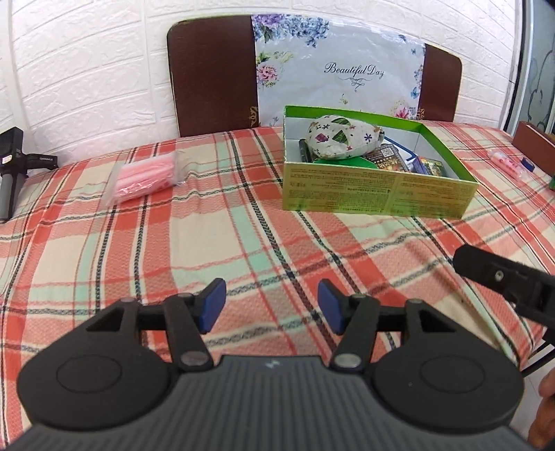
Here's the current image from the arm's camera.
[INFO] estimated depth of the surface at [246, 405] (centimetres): 4
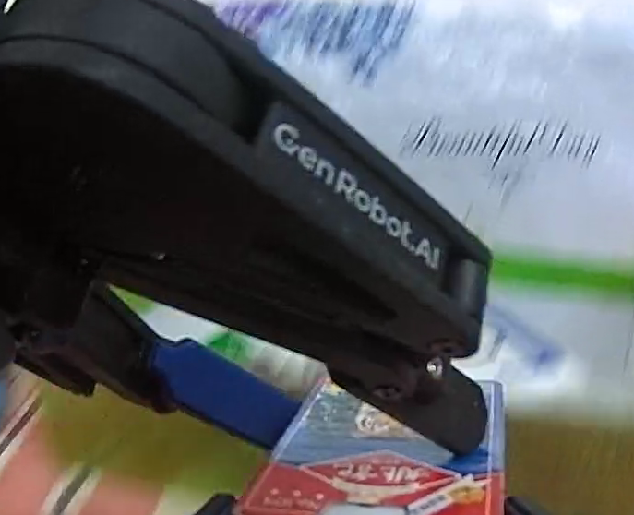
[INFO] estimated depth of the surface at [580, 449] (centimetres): 21
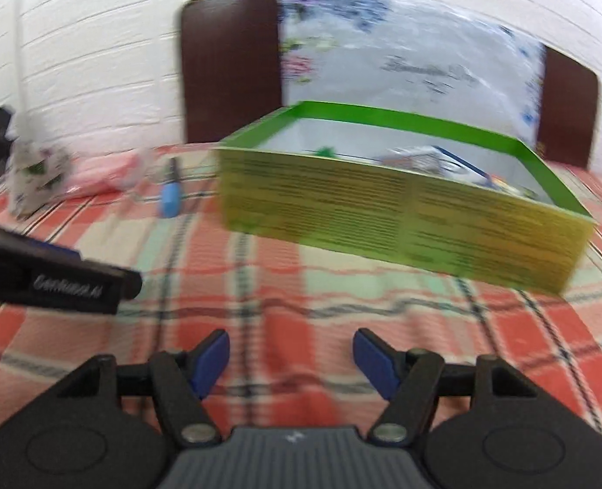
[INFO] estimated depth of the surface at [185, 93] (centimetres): 46
